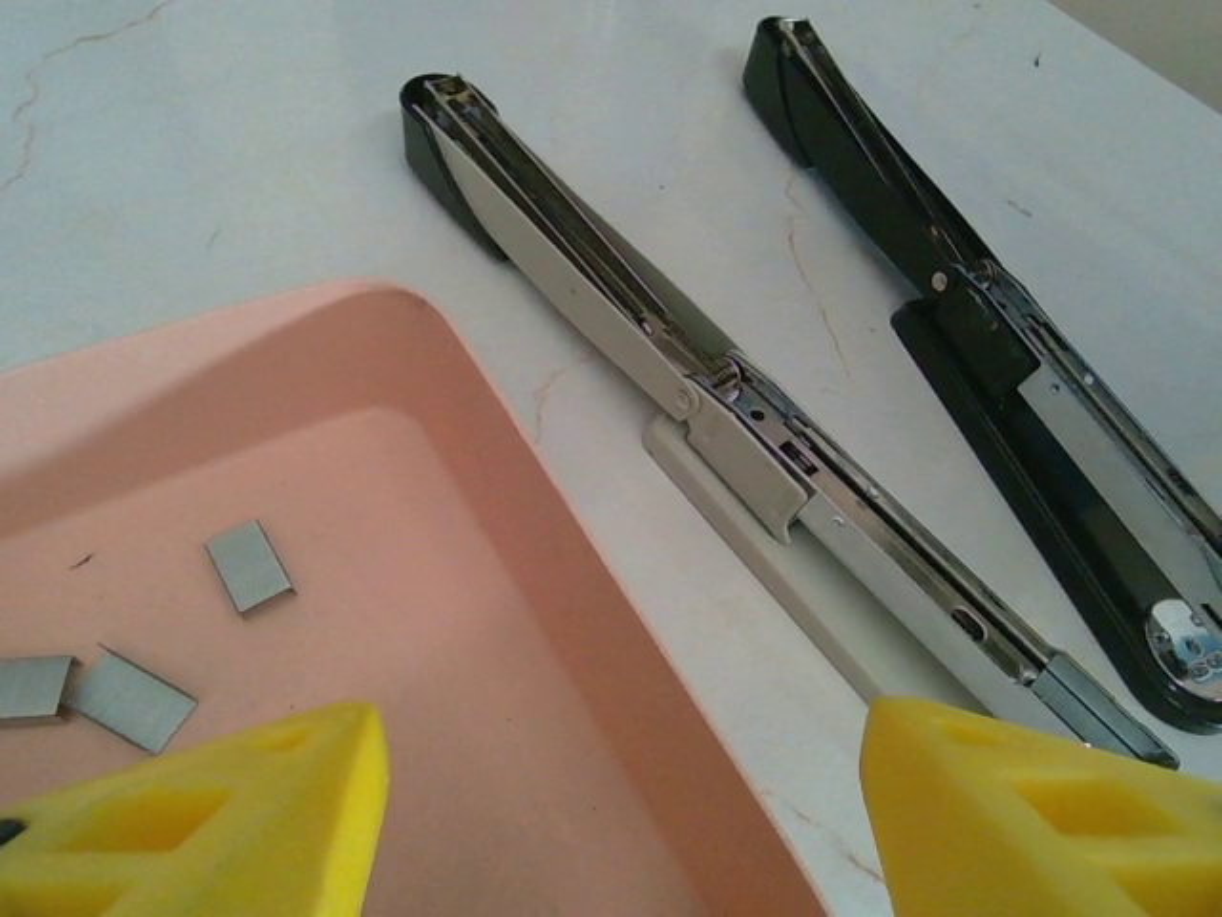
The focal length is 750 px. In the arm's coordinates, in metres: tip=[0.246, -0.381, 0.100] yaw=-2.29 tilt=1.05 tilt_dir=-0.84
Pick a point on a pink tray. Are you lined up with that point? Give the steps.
Pink tray: at (566, 784)
Going straight down, the gripper lands at: (545, 825)
Offset right in the picture ≈ 0.005 m
Offset up in the picture ≈ 0.008 m
Picture right, in the arm's axes = (cos(yaw), sin(yaw)) = (cos(-2.29), sin(-2.29)) = (-0.659, -0.752)
Picture up, in the arm's axes = (-sin(yaw), cos(yaw)) = (0.752, -0.659)
Move = offset right × picture right + offset up × picture up = 0.005 × (-0.659, -0.752) + 0.008 × (0.752, -0.659) = (0.003, -0.009) m
Goal = tip + move = (0.246, -0.381) + (0.003, -0.009) = (0.249, -0.390) m
Length of the move = √(0.003² + (-0.009)²) = 0.009 m
Lined up (within 0.02 m)? 0.009 < 0.02, so yes
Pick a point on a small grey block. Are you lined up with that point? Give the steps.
Small grey block: at (249, 564)
Going straight down, the gripper lands at: (545, 825)
Offset right in the picture ≈ -0.071 m
Offset up in the picture ≈ 0.051 m
Picture right, in the arm's axes = (cos(yaw), sin(yaw)) = (cos(-2.29), sin(-2.29)) = (-0.659, -0.752)
Picture up, in the arm's axes = (-sin(yaw), cos(yaw)) = (0.752, -0.659)
Move = offset right × picture right + offset up × picture up = -0.071 × (-0.659, -0.752) + 0.051 × (0.752, -0.659) = (0.085, 0.020) m
Goal = tip + move = (0.246, -0.381) + (0.085, 0.020) = (0.331, -0.361) m
Length of the move = √(0.085² + 0.020²) = 0.087 m
Lined up (within 0.02 m)? 0.087 ≥ 0.02, so no
